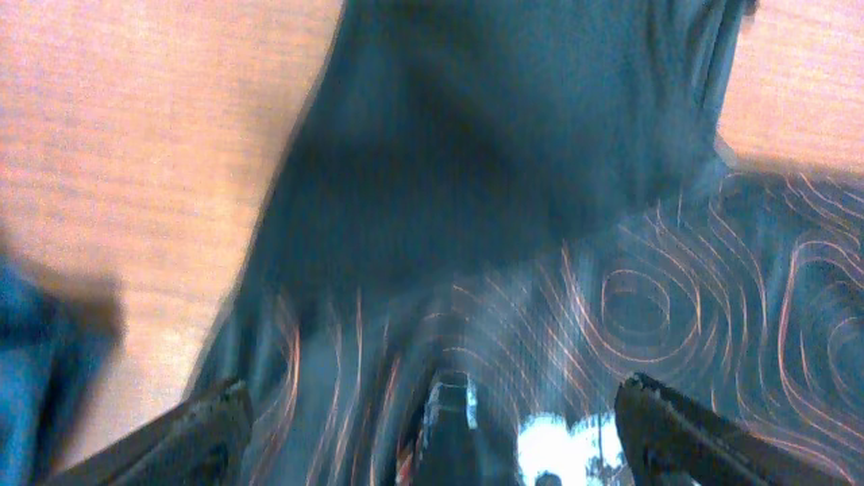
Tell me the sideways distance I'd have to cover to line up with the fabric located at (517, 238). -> To line the gripper up with the fabric located at (517, 238), it needs to move 37 millimeters right.
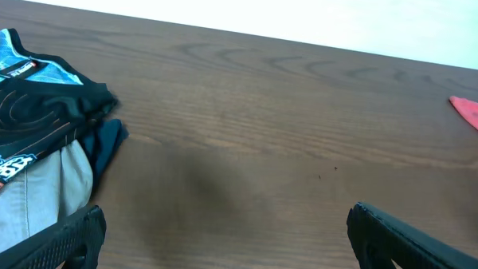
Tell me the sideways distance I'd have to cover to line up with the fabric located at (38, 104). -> To line the gripper up with the fabric located at (38, 104), it needs to move 223 millimeters left.
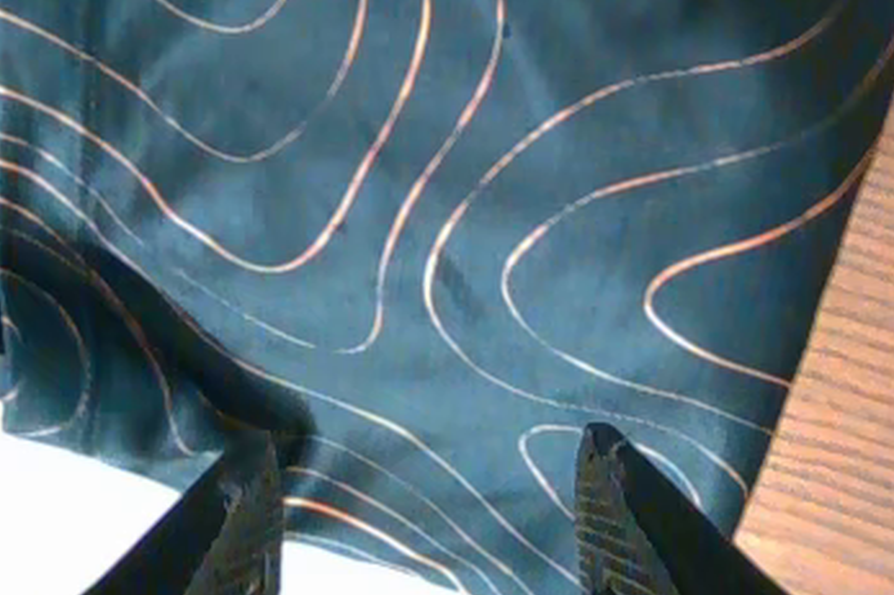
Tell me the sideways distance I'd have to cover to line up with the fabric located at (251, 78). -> To line the gripper up with the fabric located at (251, 78), it needs to move 36 millimeters left.
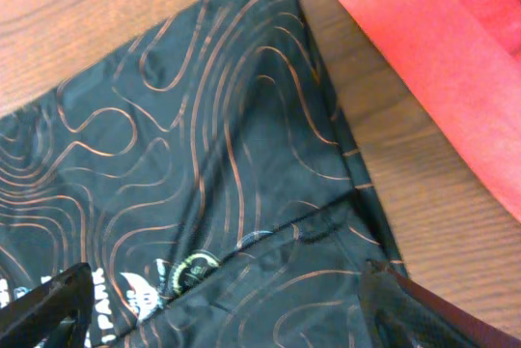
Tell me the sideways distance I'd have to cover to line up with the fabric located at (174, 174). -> To line the gripper up with the fabric located at (174, 174), it needs to move 39 millimeters left.
